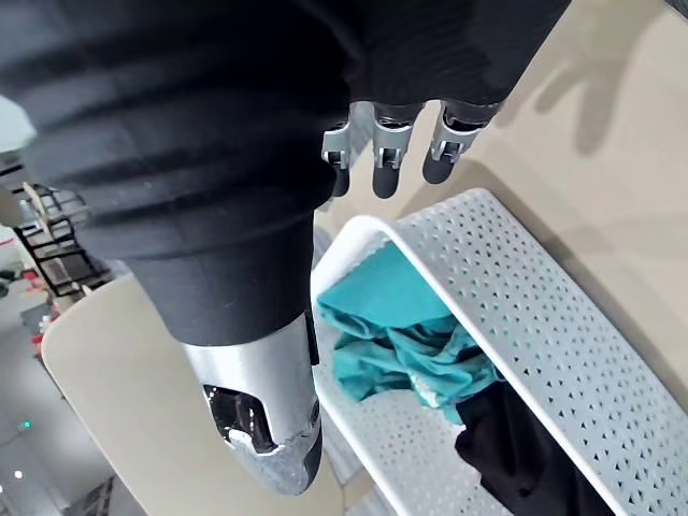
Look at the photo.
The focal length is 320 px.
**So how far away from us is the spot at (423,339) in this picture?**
29.3 centimetres.

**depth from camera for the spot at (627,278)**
22.8 centimetres.

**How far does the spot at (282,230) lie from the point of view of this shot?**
6.0 centimetres.

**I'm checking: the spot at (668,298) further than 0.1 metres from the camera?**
Yep.

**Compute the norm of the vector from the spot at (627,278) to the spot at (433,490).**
28.6 centimetres.

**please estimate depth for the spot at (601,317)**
24.3 centimetres.

